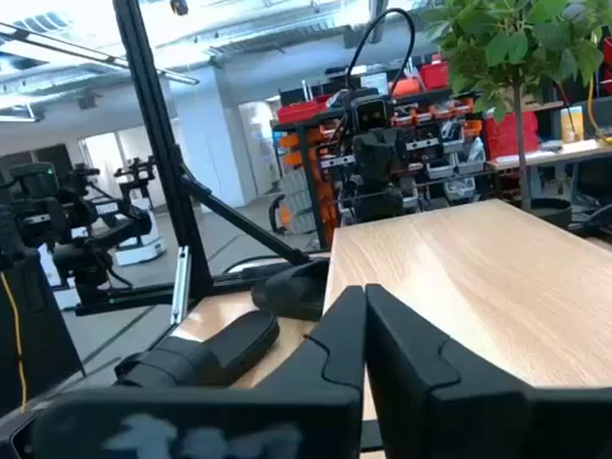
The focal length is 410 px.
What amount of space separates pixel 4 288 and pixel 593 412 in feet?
7.765

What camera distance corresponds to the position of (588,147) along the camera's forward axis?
1.979 meters

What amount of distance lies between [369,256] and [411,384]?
1.089 ft

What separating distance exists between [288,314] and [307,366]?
56.3cm

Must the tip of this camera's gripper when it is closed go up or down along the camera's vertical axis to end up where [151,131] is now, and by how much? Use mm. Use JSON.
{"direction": "up", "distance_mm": 189}

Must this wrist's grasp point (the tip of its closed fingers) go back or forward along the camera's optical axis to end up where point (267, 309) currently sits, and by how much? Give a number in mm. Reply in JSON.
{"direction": "forward", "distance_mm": 541}

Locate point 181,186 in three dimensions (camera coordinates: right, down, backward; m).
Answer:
(-0.224, -0.077, -0.756)

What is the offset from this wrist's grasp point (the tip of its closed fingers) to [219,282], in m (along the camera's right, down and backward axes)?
(-0.181, 0.084, -0.700)

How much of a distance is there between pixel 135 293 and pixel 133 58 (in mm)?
443

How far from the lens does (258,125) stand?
4617 millimetres

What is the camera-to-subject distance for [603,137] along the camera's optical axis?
2.046 metres

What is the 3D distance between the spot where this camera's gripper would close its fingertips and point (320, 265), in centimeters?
53.0

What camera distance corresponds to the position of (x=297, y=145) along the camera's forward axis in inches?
101.23

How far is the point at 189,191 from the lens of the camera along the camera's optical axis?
761mm

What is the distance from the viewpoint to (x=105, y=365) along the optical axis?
7.665ft

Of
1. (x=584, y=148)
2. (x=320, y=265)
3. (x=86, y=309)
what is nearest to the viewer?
(x=320, y=265)

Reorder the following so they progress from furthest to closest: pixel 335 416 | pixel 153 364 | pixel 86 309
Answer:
pixel 86 309
pixel 153 364
pixel 335 416

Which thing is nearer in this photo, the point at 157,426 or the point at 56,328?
the point at 157,426

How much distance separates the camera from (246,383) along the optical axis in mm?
473

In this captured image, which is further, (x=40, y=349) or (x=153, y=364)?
(x=40, y=349)

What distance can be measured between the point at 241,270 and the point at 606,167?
2274 mm

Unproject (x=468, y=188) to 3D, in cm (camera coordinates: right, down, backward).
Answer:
(81.1, -20.6, -202.8)

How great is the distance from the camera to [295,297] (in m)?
0.605

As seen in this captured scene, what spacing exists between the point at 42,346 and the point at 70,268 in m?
1.613

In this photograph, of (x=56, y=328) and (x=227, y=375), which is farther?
(x=56, y=328)

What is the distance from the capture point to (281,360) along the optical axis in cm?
50.6

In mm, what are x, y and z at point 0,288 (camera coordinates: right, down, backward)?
(-1380, 269, -1904)
